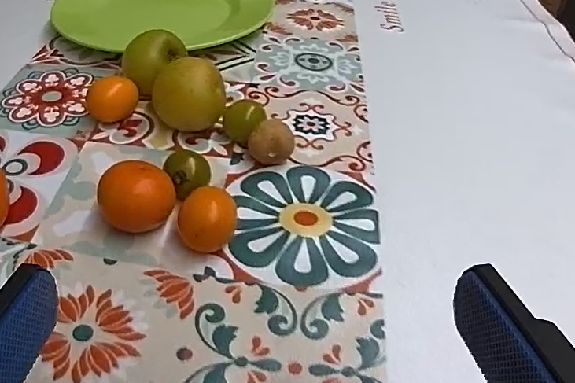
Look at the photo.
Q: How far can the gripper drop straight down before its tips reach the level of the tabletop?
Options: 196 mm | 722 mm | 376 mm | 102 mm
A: 102 mm
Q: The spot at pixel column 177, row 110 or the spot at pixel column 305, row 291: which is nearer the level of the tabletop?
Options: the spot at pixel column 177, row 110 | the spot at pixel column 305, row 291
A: the spot at pixel column 305, row 291
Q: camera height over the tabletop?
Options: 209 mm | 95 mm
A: 209 mm
